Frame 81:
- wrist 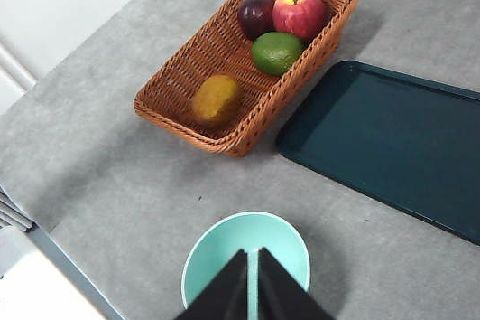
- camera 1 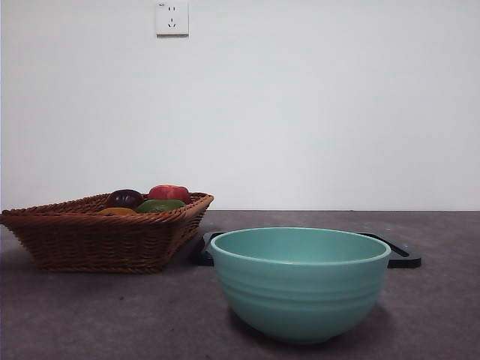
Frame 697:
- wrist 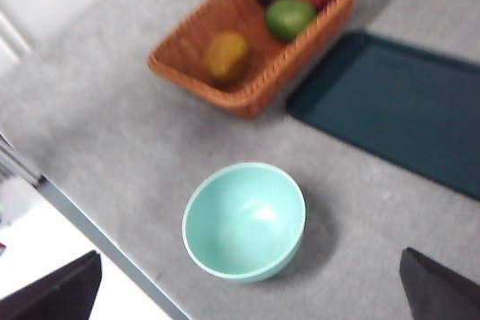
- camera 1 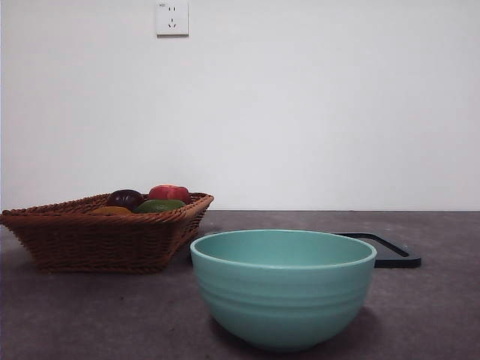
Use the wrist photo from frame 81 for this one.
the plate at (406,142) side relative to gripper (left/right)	right
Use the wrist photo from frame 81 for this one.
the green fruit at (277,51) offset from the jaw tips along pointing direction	17 in
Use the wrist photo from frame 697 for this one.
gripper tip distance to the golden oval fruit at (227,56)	17 in
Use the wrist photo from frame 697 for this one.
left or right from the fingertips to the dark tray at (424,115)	right
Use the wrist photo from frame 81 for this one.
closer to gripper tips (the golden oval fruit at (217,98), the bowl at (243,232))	the bowl
